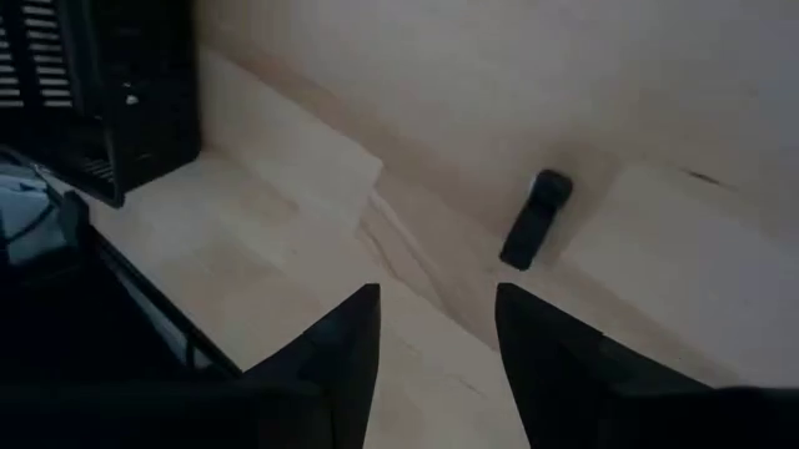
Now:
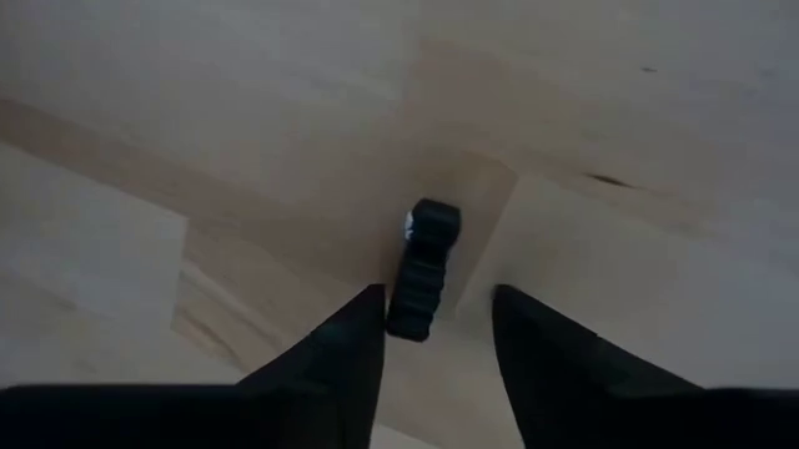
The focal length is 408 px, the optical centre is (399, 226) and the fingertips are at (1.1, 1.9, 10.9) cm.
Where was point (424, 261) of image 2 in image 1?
[538, 211]
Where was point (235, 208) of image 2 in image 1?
[415, 159]
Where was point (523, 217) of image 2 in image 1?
[624, 195]
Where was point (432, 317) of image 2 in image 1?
[535, 254]
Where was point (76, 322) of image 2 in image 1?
[292, 217]
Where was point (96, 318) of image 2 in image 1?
[306, 218]
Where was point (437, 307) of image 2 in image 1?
[539, 247]
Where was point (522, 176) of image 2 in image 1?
[628, 163]
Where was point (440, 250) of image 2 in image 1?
[550, 207]
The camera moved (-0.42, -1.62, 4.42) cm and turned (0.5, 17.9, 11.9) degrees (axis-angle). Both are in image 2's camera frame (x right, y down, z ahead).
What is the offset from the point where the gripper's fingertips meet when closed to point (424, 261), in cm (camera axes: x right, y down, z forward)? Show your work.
In image 1: (538, 211)
Lens distortion: small
Without the rotation = (538, 211) rotated by (-0.5, -17.9, -11.9) degrees = (401, 201)
Shift in y = 201 − 261 = -60 px
Pixels from centre = 201 − 226 = -25 px
Depth = (focal length × move down − pixels from centre × move ahead) / shift = (408 × (-1.62) − (-25) × 4.42) / (-60) = (-660.96 − (-110.5)) / (-60) = -550.46 / (-60) = 9.2 cm
Right of the camera = (x − centre x) × depth / focal length = (424 − 399) × 9.2 / 408 = 0.6 cm
Down from the camera = (y − centre y) × depth / focal length = (261 − 226) × 9.2 / 408 = 0.8 cm
From the fingertips = (right, down, depth) − fingertips = (0.6, 0.8, 9.2) − (1.1, 1.9, 10.9) = (-0.5, -1.1, -1.7) cm
Between the fingers? maybe
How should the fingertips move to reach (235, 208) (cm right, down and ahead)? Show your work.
In image 1: (415, 159)
Lens distortion: small
Without the rotation = (415, 159) rotated by (-0.5, -17.9, -11.9) degrees = (271, 172)
Shift in x = 271 − 235 = 36 px
Pixels from centre = 271 − 399 = -128 px
Depth = (focal length × move right − pixels from centre × move ahead) / shift = (408 × (-0.42) − (-128) × 4.42) / 36 = (-171.36 − (-565.76)) / 36 = 394.4 / 36 = 11.0 cm
Right of the camera = (x − centre x) × depth / focal length = (235 − 399) × 11.0 / 408 = -4.4 cm
Down from the camera = (y − centre y) × depth / focal length = (208 − 226) × 11.0 / 408 = -0.5 cm
From the fingertips = (right, down, depth) − fingertips = (-4.4, -0.5, 11.0) − (1.1, 1.9, 10.9) = (-5.5, -2.4, 0.1) cm
Between the fingers? no
